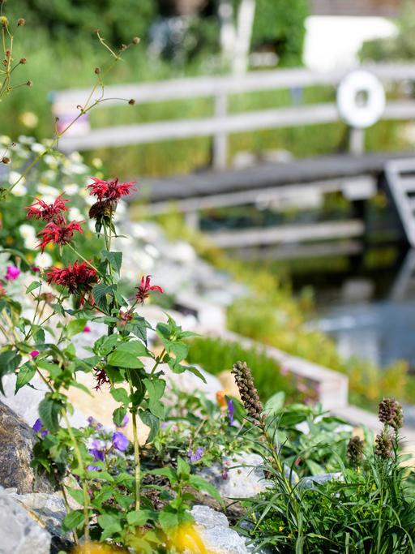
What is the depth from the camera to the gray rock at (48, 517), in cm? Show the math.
Opposite edges: (32, 493), (70, 550)
True size across the view ≈ 15.8 cm
Size in pixels = √((70 - 32)² + (550 - 493)²) = 69 px
Focal length ≈ 890 px
Distance from the camera = focal length · true size / size in pixels = 890 · 15.8 / 69 = 203.8 cm
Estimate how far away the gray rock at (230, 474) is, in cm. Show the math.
Opposite edges: (200, 475), (264, 475)
True size across the view ≈ 18.9 cm
Size in pixels = 264 - 200 = 64 px
Distance from the camera = focal length · true size / size in pixels = 890 · 18.9 / 64 = 262.8 cm
